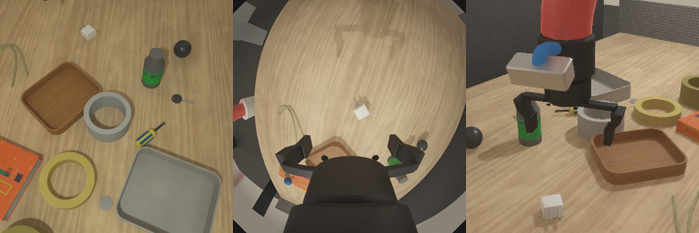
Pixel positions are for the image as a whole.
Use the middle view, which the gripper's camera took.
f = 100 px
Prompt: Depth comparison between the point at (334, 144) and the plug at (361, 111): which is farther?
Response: The point at (334, 144) is more distant.

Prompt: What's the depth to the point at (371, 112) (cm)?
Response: Around 24.2 cm.

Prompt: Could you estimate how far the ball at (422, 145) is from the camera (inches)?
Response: The camera is 9.3 in from the ball at (422, 145).

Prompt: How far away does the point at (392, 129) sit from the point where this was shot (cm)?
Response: Maybe 25.6 cm.

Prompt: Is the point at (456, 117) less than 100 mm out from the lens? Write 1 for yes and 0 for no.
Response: 0

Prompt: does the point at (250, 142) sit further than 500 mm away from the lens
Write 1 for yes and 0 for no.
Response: 1

